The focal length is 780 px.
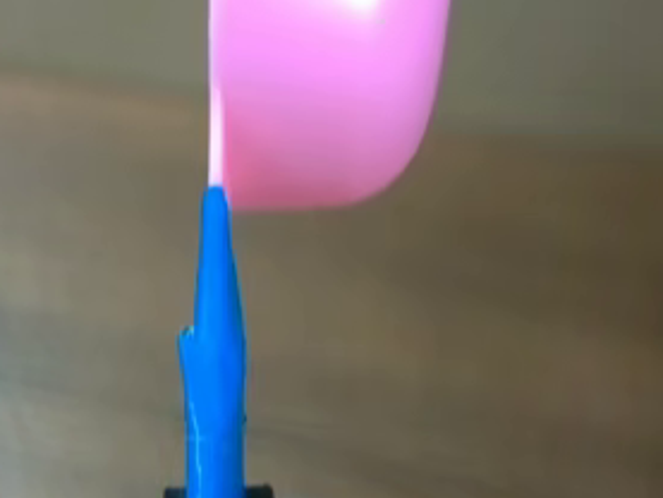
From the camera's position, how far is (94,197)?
1.581 ft

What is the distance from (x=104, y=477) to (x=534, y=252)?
0.929 ft

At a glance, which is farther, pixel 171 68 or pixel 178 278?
pixel 171 68

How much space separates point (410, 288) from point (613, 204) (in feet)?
0.48

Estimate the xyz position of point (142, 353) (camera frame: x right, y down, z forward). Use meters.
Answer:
(-0.107, 0.058, 0.425)

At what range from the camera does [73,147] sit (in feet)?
1.65

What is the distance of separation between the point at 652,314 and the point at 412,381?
0.15 metres

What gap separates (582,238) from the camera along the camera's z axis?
496 mm

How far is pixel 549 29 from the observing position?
0.47 m

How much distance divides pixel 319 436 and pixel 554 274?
175mm

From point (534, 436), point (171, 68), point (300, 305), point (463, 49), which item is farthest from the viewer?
point (171, 68)

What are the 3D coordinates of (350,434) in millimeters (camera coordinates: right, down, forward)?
(9, 98, 411)

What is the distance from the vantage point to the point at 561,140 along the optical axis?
0.54 meters

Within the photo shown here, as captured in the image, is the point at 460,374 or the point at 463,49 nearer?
the point at 460,374

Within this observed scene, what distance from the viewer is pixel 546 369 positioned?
1.456ft

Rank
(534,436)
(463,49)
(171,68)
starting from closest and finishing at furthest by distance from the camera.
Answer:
(534,436) → (463,49) → (171,68)

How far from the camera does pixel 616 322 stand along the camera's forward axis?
1.526 feet

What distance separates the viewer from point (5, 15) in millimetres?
495

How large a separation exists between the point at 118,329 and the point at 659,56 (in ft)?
1.14

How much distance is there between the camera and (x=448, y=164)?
1.708 ft

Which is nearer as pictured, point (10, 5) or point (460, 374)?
point (460, 374)

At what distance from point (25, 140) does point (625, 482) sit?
414mm

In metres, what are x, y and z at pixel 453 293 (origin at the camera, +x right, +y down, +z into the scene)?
(0.069, 0.026, 0.466)
